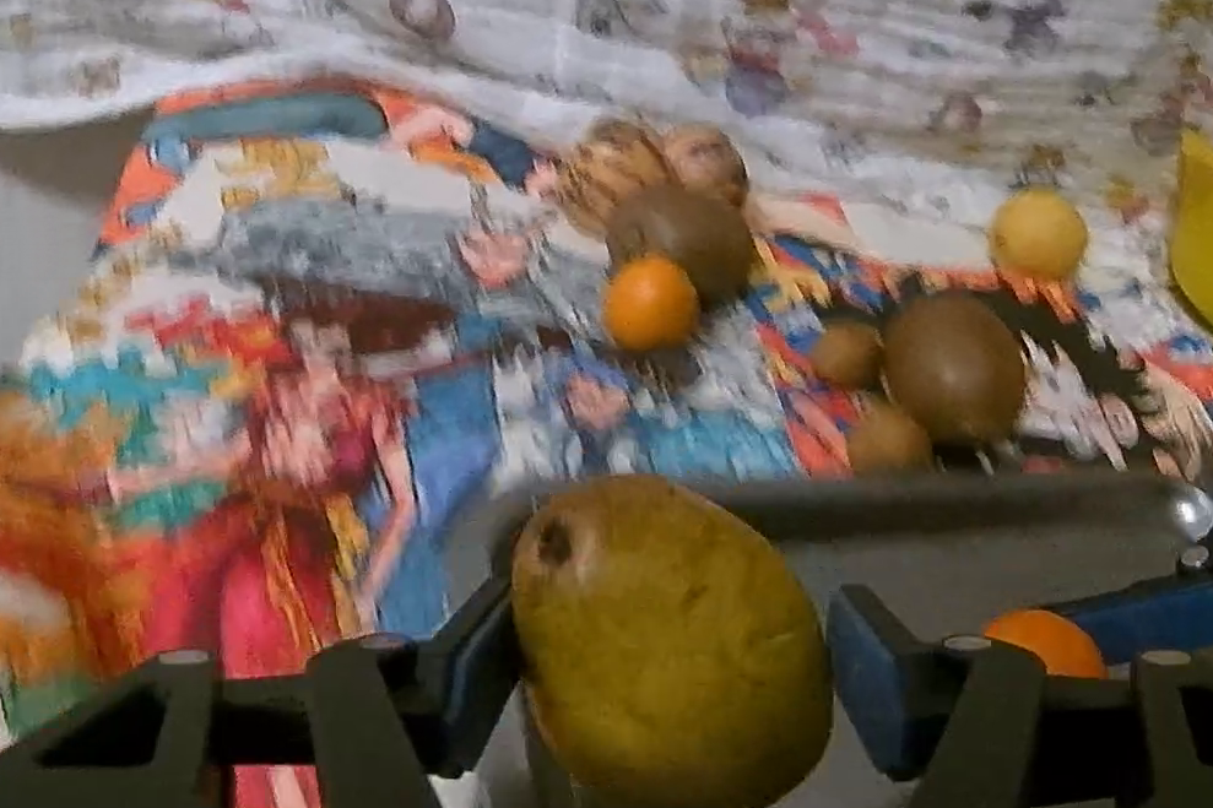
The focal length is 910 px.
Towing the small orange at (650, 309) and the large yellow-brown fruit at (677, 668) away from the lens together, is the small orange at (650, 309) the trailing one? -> no
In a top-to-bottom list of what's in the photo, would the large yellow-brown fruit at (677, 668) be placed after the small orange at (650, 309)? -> yes
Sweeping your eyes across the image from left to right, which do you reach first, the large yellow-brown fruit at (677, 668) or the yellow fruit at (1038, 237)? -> the large yellow-brown fruit
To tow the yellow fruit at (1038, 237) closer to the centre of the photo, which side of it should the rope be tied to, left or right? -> left
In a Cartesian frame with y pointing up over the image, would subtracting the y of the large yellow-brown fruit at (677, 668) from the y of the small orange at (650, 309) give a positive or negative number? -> positive
